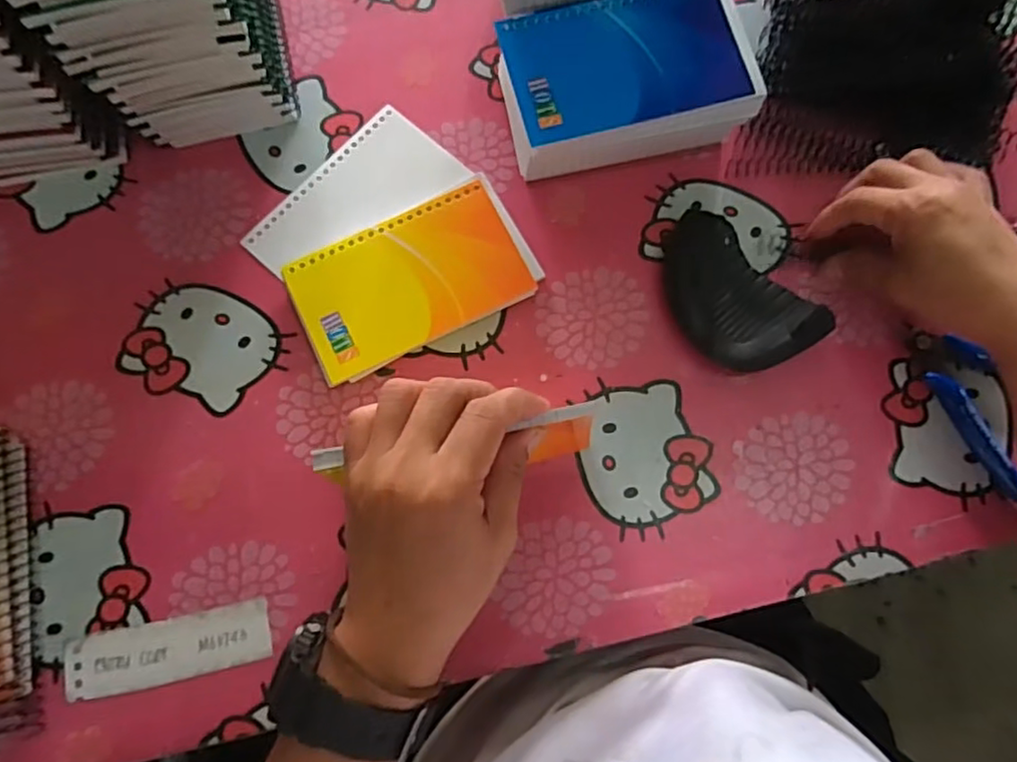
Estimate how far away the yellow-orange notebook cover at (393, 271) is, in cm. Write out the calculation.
Edge pixels: (304, 330), (510, 229)
Actual span ≈ 13.8 cm
Span in the image = sqrt((510 - 304)^2 + (330 - 229)^2) = 229 px
Focal length ≈ 640 px
Depth = focal length * actual span / span in the image = 640 * 13.8 / 229 = 38.6 cm
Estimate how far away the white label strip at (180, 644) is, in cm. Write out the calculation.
Edge pixels: (62, 676), (271, 628)
Actual span ≈ 11.5 cm
Span in the image = sqrt((271 - 62)^2 + (676 - 628)^2) = 214 px
Depth = focal length * actual span / span in the image = 640 * 11.5 / 214 = 34.4 cm
